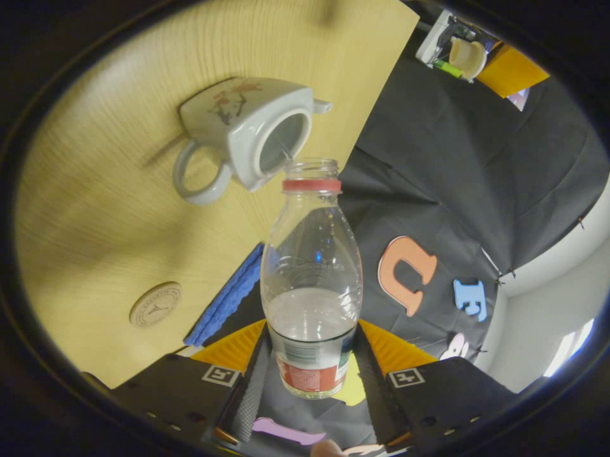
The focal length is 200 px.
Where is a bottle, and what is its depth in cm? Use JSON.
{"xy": [310, 262], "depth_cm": 9.3}
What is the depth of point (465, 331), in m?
0.822
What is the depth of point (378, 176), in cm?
98.3
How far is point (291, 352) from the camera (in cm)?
10.0
